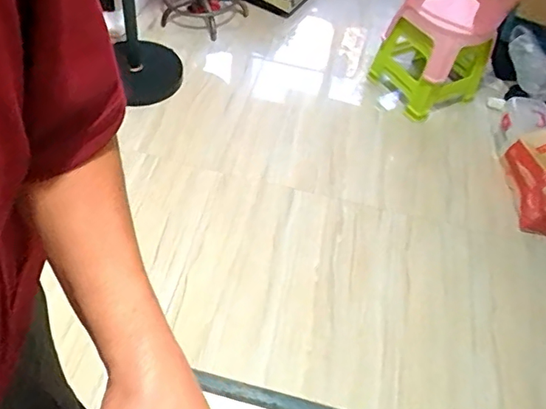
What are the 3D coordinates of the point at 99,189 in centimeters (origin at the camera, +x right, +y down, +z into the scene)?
(-10.1, -0.9, 29.9)

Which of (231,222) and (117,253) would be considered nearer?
(117,253)

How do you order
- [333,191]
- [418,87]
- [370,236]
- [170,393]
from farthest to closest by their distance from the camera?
[418,87]
[333,191]
[370,236]
[170,393]

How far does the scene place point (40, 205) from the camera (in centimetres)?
28.9

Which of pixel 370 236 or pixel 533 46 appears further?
pixel 533 46

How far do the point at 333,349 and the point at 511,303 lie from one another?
1.756 ft

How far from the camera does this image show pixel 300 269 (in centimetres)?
147.1

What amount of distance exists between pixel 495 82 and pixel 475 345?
1.14 meters

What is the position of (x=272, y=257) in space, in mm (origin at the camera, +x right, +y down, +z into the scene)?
(-2, 153, 1492)

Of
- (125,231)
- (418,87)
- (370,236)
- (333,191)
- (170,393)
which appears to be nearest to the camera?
(170,393)

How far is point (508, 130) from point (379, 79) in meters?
0.53

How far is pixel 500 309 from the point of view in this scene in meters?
1.42

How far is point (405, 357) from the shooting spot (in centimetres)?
142.5

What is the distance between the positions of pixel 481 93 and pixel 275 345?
4.290 feet

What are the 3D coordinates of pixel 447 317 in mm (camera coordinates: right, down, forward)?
(488, 318, 1469)

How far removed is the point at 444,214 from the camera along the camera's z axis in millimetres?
1606

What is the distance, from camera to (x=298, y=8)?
2.25 metres

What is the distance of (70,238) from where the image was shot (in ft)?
0.94

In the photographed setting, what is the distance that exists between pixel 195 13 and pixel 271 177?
987 mm

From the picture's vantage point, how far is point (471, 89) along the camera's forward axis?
198.4 centimetres

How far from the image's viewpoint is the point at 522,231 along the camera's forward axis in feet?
5.10

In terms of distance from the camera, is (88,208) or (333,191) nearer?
(88,208)

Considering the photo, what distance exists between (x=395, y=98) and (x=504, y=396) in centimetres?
110.7
